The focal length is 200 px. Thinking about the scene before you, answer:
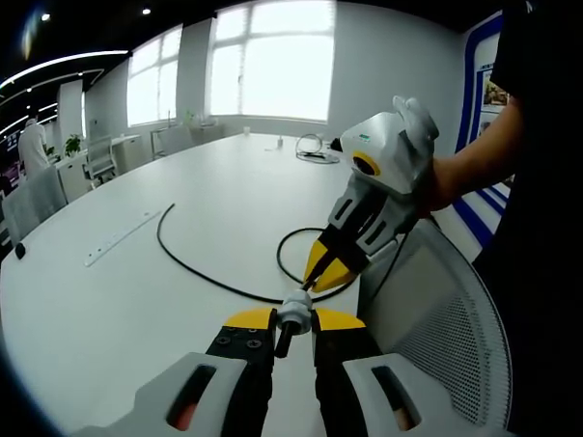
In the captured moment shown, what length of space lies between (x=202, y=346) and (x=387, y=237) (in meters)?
0.285

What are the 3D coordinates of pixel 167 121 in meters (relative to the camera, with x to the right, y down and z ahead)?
(-2.197, -1.721, 2.833)

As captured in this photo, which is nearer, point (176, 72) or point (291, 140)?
point (291, 140)

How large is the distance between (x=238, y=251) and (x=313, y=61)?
248.6cm

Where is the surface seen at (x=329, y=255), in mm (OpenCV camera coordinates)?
(42, 40, 218)

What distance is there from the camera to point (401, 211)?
175mm

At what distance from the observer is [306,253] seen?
1.471 ft

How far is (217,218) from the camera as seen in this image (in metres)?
0.546

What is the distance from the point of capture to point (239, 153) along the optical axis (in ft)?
3.994

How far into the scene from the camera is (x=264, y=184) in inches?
30.59

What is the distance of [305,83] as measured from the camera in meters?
2.094

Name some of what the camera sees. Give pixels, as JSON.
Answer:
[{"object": "cable gland", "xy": [294, 313]}]

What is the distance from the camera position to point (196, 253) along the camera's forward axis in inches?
16.32

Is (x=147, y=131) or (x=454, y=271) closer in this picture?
(x=454, y=271)

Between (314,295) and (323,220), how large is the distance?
10.77 inches

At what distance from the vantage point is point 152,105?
110.60 inches

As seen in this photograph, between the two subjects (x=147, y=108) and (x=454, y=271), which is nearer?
(x=454, y=271)

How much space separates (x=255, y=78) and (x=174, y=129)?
142.9cm
